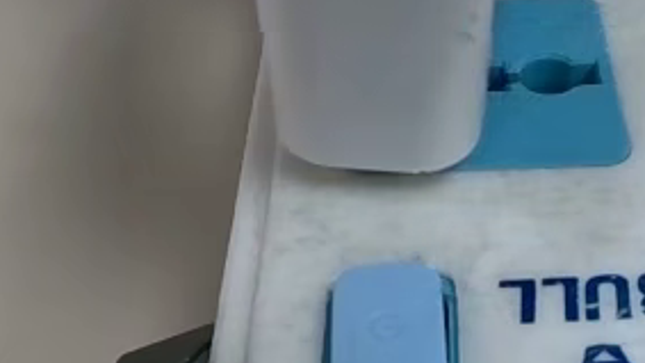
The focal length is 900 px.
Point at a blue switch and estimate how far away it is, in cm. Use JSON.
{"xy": [386, 316], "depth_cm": 8.5}
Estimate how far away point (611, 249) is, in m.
0.093
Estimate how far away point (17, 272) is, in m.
0.136
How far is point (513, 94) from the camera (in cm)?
10.8
